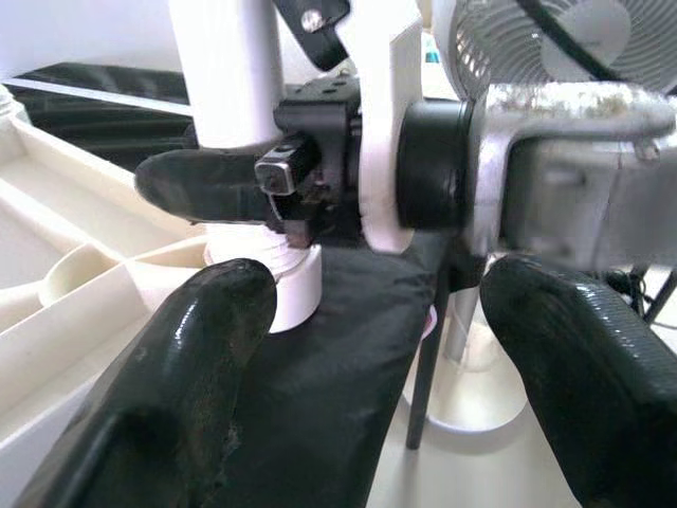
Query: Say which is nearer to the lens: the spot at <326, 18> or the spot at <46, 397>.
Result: spot at <326, 18>
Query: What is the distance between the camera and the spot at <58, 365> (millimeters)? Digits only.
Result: 190
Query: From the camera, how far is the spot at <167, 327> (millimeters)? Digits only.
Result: 66
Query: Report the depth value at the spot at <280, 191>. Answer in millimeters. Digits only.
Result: 116
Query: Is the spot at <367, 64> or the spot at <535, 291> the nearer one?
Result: spot at <535, 291>
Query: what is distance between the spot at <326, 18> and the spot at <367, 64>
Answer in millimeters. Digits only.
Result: 18
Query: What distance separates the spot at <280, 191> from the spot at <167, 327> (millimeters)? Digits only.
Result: 59
